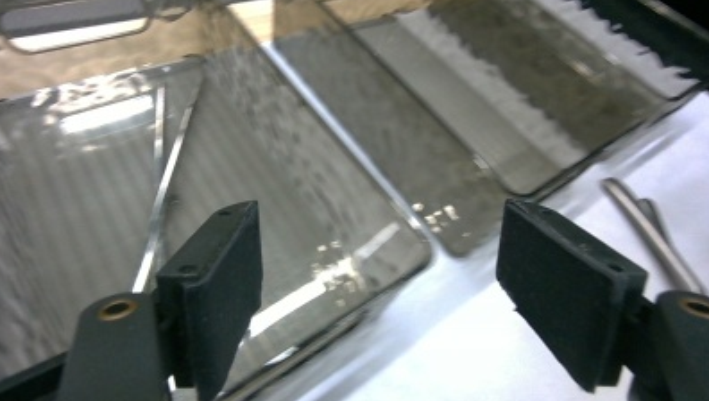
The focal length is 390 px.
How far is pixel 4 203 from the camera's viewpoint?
8.27 inches

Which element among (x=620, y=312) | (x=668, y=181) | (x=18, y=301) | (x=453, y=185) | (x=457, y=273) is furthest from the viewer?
(x=668, y=181)

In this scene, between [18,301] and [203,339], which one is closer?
[203,339]

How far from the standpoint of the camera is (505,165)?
0.323m

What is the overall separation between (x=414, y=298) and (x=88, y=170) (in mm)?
220

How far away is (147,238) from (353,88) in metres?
0.167

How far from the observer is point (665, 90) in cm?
39.8

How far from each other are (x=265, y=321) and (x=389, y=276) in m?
0.072

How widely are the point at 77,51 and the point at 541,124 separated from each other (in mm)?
366

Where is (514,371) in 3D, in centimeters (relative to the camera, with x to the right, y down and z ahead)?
(9.4, 10.0, 22.8)

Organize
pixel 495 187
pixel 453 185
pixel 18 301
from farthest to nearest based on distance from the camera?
pixel 453 185, pixel 495 187, pixel 18 301

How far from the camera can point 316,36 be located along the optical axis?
0.953 ft

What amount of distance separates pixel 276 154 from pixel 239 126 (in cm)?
4.1

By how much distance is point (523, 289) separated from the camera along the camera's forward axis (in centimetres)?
9.1

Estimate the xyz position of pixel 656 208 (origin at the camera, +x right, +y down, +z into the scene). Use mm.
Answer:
(259, 7, 333)

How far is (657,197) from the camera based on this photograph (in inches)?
13.57

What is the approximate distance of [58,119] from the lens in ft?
0.854

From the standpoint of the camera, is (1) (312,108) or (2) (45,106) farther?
(2) (45,106)

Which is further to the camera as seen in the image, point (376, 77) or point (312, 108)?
point (376, 77)

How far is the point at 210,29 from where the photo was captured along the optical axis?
28.2 centimetres

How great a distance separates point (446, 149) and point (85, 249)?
0.696ft

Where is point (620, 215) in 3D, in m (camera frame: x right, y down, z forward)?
(0.220, 0.013, 0.321)

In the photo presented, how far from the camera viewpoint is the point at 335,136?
20.3 centimetres
